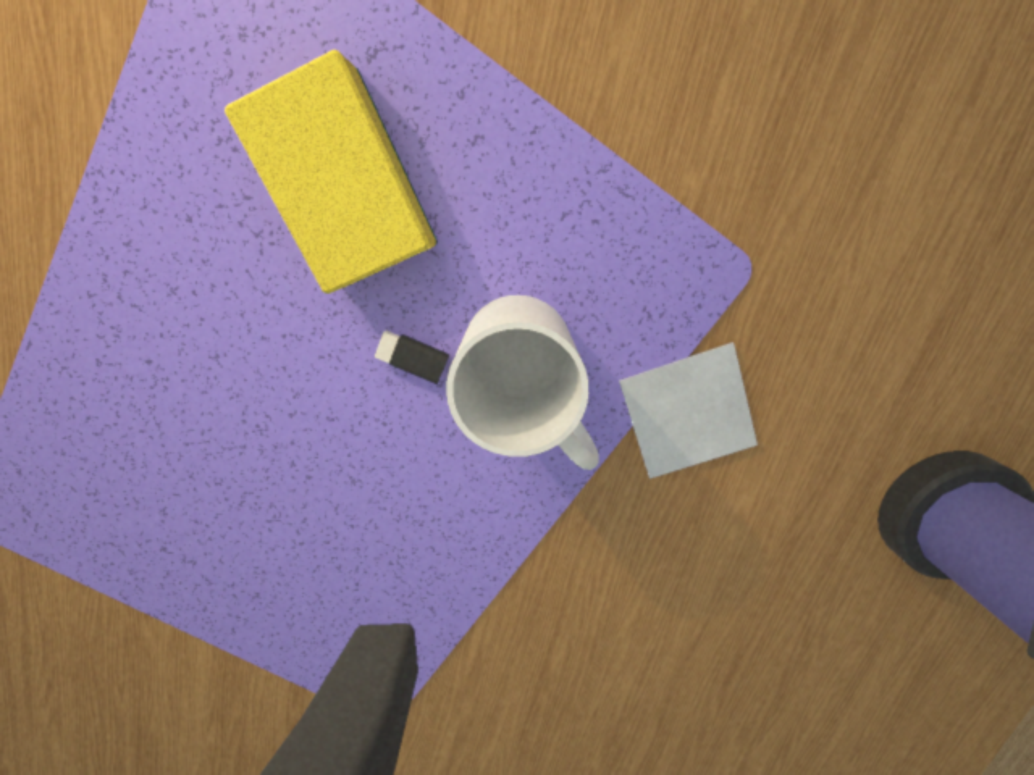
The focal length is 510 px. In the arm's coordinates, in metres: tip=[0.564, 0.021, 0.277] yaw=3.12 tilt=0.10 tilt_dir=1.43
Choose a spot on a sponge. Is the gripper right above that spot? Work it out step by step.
Sponge: pixel (332, 171)
Spot straight below the gripper: (567, 317)
Offset right in the picture ≈ -0.123 m
Offset up in the picture ≈ 0.084 m
Picture right, in the arm's axes = (cos(yaw), sin(yaw)) = (cos(3.12), sin(3.12)) = (-1.000, 0.022)
Picture up, in the arm's axes = (-sin(yaw), cos(yaw)) = (-0.022, -1.000)
Move = offset right × picture right + offset up × picture up = -0.123 × (-1.000, 0.022) + 0.084 × (-0.022, -1.000) = (0.121, -0.087) m
Goal = tip + move = (0.564, 0.021) + (0.121, -0.087) = (0.685, -0.066) m
Length of the move = √(0.121² + (-0.087)²) = 0.149 m
Lined up (within 0.02 m)? 0.149 ≥ 0.02, so no
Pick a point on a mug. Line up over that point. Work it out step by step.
Mug: pixel (521, 383)
Spot straight below the gripper: (567, 317)
Offset right in the picture ≈ -0.029 m
Offset up in the picture ≈ -0.041 m
Picture right, in the arm's axes = (cos(yaw), sin(yaw)) = (cos(3.12), sin(3.12)) = (-1.000, 0.022)
Picture up, in the arm's axes = (-sin(yaw), cos(yaw)) = (-0.022, -1.000)
Move = offset right × picture right + offset up × picture up = -0.029 × (-1.000, 0.022) + (-0.041) × (-0.022, -1.000) = (0.030, 0.040) m
Goal = tip + move = (0.564, 0.021) + (0.030, 0.040) = (0.594, 0.061) m
Length of the move = √(0.030² + 0.040²) = 0.050 m
Already lined up (within 0.02 m)? 0.050 ≥ 0.02, so no
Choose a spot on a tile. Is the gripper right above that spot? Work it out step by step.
Tile: pixel (690, 410)
Spot straight below the gripper: (567, 317)
Offset right in the picture ≈ 0.080 m
Offset up in the picture ≈ -0.062 m
Picture right, in the arm's axes = (cos(yaw), sin(yaw)) = (cos(3.12), sin(3.12)) = (-1.000, 0.022)
Picture up, in the arm's axes = (-sin(yaw), cos(yaw)) = (-0.022, -1.000)
Move = offset right × picture right + offset up × picture up = 0.080 × (-1.000, 0.022) + (-0.062) × (-0.022, -1.000) = (-0.079, 0.064) m
Goal = tip + move = (0.564, 0.021) + (-0.079, 0.064) = (0.485, 0.085) m
Length of the move = √((-0.079)² + 0.064²) = 0.102 m
Lined up (within 0.02 m)? 0.102 ≥ 0.02, so no
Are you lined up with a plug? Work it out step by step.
Plug: pixel (412, 356)
Spot straight below the gripper: (567, 317)
Offset right in the picture ≈ -0.095 m
Offset up in the picture ≈ -0.018 m
Picture right, in the arm's axes = (cos(yaw), sin(yaw)) = (cos(3.12), sin(3.12)) = (-1.000, 0.022)
Picture up, in the arm's axes = (-sin(yaw), cos(yaw)) = (-0.022, -1.000)
Move = offset right × picture right + offset up × picture up = -0.095 × (-1.000, 0.022) + (-0.018) × (-0.022, -1.000) = (0.095, 0.016) m
Goal = tip + move = (0.564, 0.021) + (0.095, 0.016) = (0.659, 0.037) m
Length of the move = √(0.095² + 0.016²) = 0.096 m
Lined up (within 0.02 m)? 0.096 ≥ 0.02, so no
